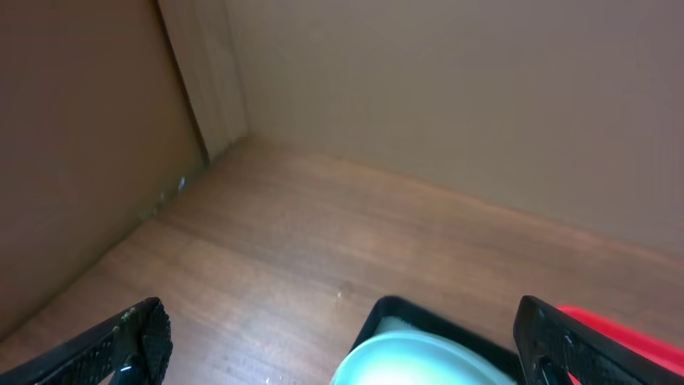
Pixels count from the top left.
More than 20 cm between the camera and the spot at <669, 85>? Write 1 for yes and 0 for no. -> 1
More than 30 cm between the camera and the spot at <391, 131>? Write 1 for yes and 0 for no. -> 1
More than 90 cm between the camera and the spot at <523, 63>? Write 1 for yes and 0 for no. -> 0
